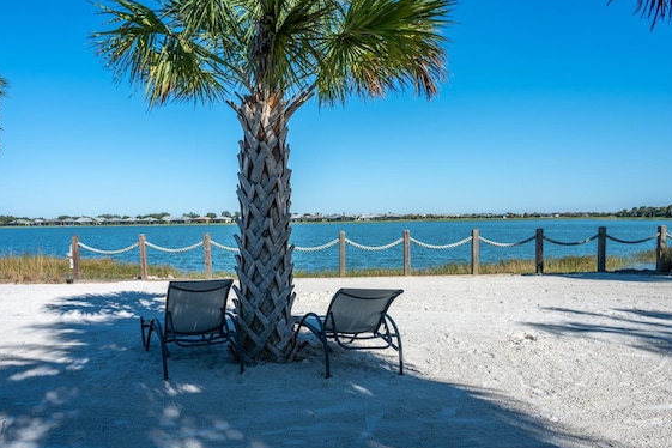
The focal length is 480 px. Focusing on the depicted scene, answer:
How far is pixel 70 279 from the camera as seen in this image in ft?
39.0

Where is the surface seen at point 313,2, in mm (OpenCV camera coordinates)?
(-200, -1914, 4179)

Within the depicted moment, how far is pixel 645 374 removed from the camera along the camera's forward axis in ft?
14.9

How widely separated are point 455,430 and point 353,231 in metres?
67.6

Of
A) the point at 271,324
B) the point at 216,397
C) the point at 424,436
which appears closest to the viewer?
the point at 424,436

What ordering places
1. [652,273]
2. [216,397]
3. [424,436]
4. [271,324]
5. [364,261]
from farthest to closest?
[364,261]
[652,273]
[271,324]
[216,397]
[424,436]

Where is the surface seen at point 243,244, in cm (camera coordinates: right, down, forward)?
(-91, 21, 469)

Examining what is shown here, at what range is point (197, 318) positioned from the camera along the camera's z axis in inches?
195

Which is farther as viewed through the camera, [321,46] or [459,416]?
[321,46]

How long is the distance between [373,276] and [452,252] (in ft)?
63.3

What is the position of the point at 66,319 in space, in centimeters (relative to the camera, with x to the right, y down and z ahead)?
(-411, 145, 716)

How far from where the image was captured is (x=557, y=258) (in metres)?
17.2

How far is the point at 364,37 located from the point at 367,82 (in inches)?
68.7

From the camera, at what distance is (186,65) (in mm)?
4433

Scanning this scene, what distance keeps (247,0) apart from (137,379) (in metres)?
3.68

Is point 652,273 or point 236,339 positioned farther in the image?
point 652,273

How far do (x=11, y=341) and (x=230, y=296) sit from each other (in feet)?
13.8

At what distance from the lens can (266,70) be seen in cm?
453

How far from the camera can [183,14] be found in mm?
4355

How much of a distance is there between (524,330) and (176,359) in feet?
14.3

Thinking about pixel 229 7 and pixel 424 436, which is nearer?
pixel 424 436

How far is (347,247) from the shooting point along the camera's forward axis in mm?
38142

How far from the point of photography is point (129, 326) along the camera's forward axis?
6651mm
